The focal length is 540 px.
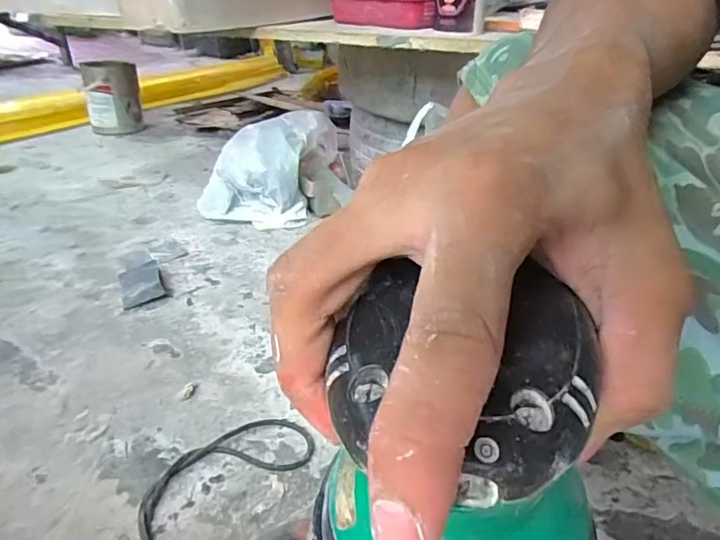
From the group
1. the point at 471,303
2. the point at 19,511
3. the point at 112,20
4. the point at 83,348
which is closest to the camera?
the point at 471,303

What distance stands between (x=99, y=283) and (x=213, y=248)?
0.717ft

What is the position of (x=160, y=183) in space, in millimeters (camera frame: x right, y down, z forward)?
(-500, -217, 1355)

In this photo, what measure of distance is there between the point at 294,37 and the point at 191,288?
469 mm

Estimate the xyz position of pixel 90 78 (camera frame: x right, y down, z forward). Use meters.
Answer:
(-0.831, -0.591, 1.666)

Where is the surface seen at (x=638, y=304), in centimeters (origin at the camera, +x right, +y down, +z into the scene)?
(7.6, 1.0, 14.8)

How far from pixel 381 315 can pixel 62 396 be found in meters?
0.681

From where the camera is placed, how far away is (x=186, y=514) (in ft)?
1.807

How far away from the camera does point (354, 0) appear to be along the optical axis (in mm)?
963

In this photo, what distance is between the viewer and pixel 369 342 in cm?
14.3

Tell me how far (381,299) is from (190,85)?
2.301 metres

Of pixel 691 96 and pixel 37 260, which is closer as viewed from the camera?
pixel 691 96

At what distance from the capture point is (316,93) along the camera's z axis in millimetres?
2242

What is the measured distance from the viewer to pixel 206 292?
0.916 m

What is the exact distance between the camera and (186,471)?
59.5 cm

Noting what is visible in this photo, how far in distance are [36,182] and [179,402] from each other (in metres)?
0.938

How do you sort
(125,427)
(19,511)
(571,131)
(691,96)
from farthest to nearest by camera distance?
(125,427)
(19,511)
(691,96)
(571,131)

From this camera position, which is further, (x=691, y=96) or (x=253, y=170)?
(x=253, y=170)

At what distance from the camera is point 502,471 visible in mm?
115

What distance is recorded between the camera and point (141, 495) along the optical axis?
56.8 centimetres

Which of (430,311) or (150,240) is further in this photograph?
(150,240)

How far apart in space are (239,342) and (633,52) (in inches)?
27.49

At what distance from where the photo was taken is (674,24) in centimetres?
25.2
